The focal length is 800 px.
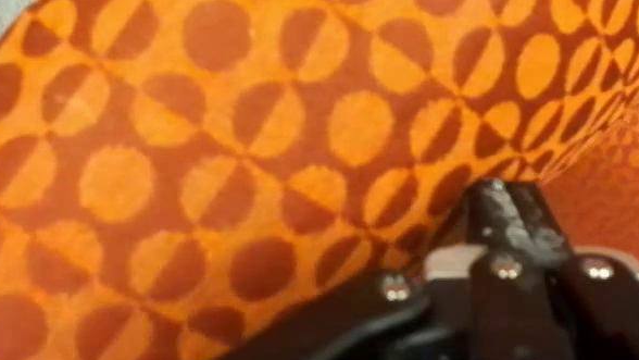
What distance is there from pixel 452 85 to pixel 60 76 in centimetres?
7.3

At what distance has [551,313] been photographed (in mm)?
113

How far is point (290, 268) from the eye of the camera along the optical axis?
0.15 m

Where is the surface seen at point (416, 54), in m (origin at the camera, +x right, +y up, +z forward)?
(0.018, 0.024, 0.149)

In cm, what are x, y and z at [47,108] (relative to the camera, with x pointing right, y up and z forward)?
(-4.8, 1.3, 14.3)

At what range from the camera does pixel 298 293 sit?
15.2 cm

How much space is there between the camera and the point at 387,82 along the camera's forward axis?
0.487 feet

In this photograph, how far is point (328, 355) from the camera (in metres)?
0.11

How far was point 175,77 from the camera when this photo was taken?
142 mm

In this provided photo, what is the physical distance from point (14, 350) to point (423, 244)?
0.258 ft

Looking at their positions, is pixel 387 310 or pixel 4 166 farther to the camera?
pixel 4 166

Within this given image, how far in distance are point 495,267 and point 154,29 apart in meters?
0.07

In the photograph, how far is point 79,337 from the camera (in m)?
0.14

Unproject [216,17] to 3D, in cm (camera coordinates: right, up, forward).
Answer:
(-1.9, 2.9, 14.4)

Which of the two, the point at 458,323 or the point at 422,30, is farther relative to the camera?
the point at 422,30

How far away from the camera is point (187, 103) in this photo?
142 mm

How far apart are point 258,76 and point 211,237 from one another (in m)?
0.03

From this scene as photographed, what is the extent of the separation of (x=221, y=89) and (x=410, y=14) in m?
0.04

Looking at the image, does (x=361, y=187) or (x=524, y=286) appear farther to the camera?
(x=361, y=187)

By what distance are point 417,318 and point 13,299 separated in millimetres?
70

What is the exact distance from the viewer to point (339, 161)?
0.15 m
